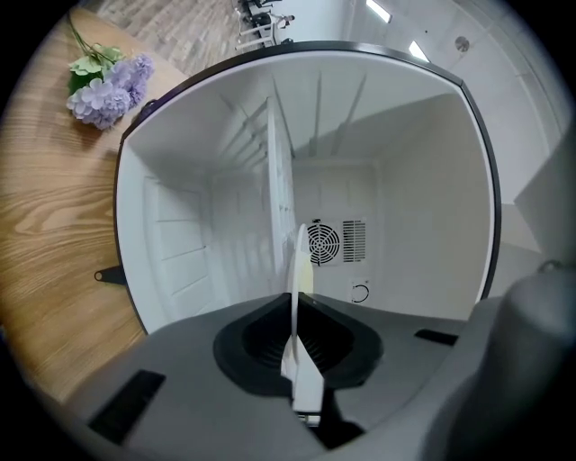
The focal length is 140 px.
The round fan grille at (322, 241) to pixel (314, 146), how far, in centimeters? 17.5
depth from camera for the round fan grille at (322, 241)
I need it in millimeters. 265
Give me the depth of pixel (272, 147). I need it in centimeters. 10.9
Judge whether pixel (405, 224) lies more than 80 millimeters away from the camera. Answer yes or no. Yes.
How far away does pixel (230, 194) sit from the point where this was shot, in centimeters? 27.2
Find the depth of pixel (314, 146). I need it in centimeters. 19.8
